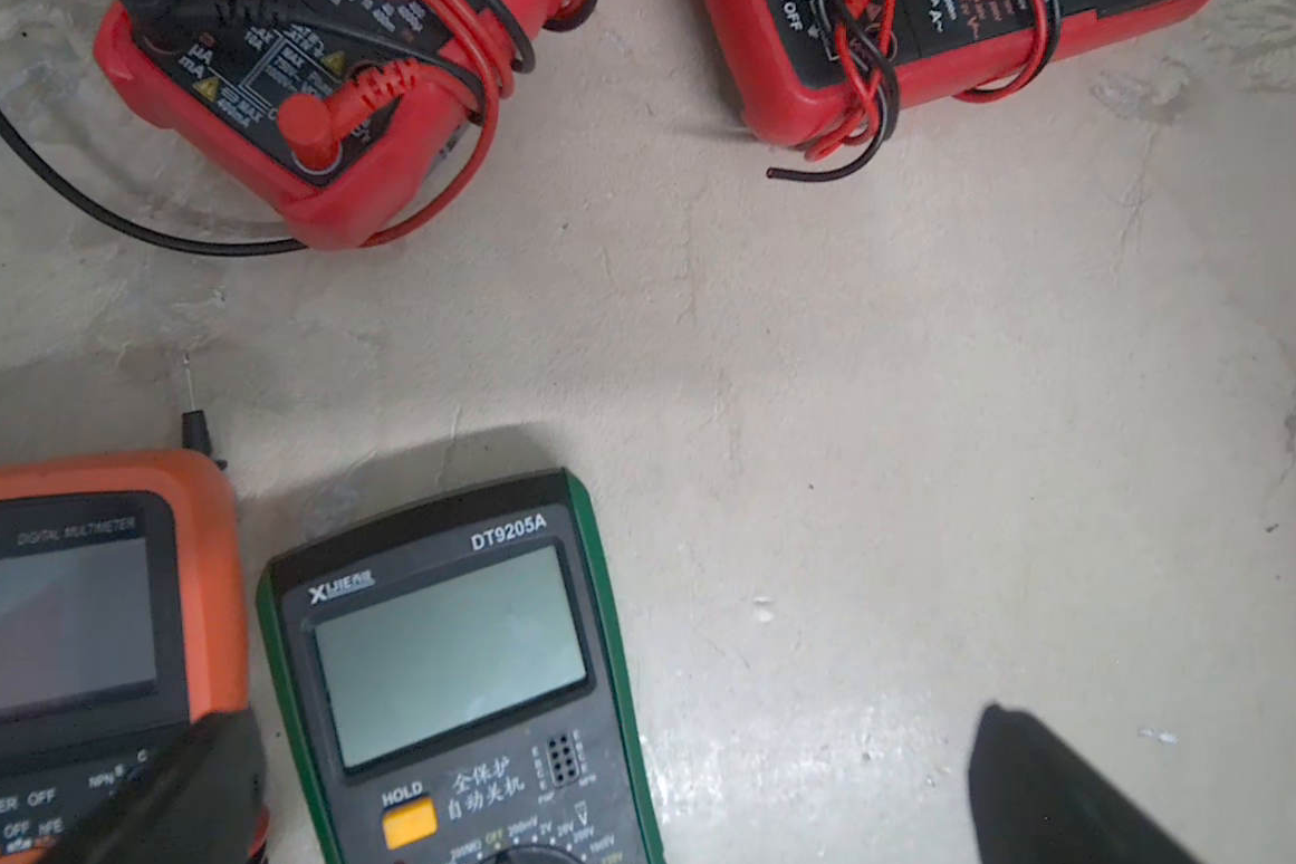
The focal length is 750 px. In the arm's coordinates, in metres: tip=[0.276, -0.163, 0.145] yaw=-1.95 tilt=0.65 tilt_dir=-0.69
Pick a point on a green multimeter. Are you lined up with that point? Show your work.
Green multimeter: at (442, 620)
Spot straight below the gripper: (530, 592)
Offset right in the image ≈ -0.022 m
Offset up in the image ≈ -0.005 m
Image right, in the arm's axes = (cos(yaw), sin(yaw)) = (cos(-1.95), sin(-1.95)) = (-0.370, -0.929)
Image up, in the arm's axes = (-sin(yaw), cos(yaw)) = (0.929, -0.370)
Move = offset right × image right + offset up × image up = -0.022 × (-0.370, -0.929) + (-0.005) × (0.929, -0.370) = (0.003, 0.022) m
New position = tip + move = (0.276, -0.163) + (0.003, 0.022) = (0.279, -0.141) m
Distance to move = √(0.003² + 0.022²) = 0.022 m
Lined up (within 0.02 m)? 0.022 ≥ 0.02, so no
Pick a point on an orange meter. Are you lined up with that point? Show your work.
Orange meter: at (10, 611)
Spot straight below the gripper: (530, 592)
Offset right in the image ≈ -0.109 m
Offset up in the image ≈ 0.004 m
Image right, in the arm's axes = (cos(yaw), sin(yaw)) = (cos(-1.95), sin(-1.95)) = (-0.370, -0.929)
Image up, in the arm's axes = (-sin(yaw), cos(yaw)) = (0.929, -0.370)
Move = offset right × image right + offset up × image up = -0.109 × (-0.370, -0.929) + 0.004 × (0.929, -0.370) = (0.044, 0.100) m
New position = tip + move = (0.276, -0.163) + (0.044, 0.100) = (0.320, -0.063) m
Distance to move = √(0.044² + 0.100²) = 0.109 m
Lined up (within 0.02 m)? 0.109 ≥ 0.02, so no
